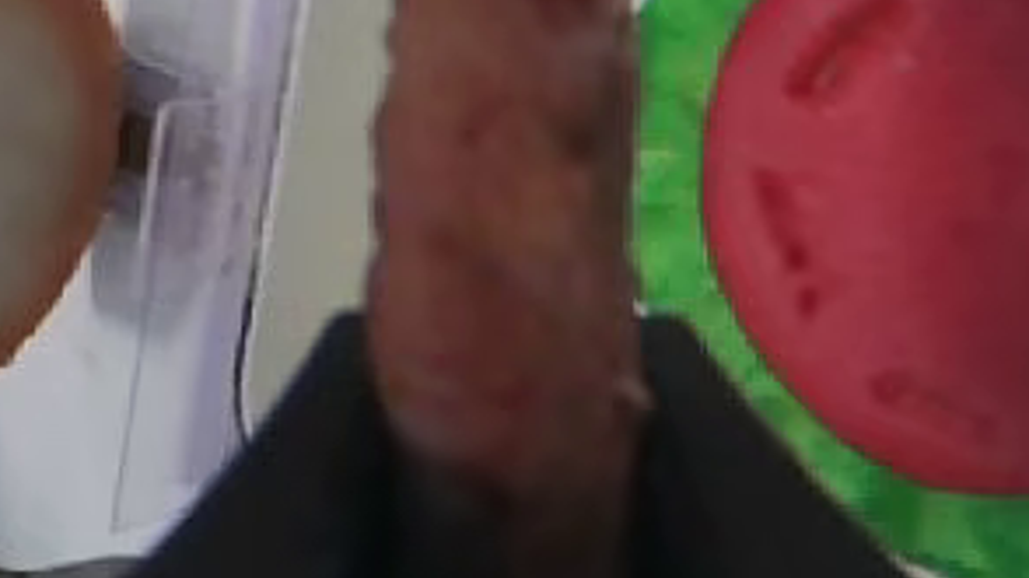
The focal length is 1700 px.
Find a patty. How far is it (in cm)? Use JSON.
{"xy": [502, 64], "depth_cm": 10.2}
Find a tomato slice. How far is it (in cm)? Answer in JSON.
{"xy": [988, 194], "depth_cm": 23.8}
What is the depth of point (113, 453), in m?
0.383
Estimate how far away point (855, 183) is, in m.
0.248
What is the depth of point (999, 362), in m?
0.239
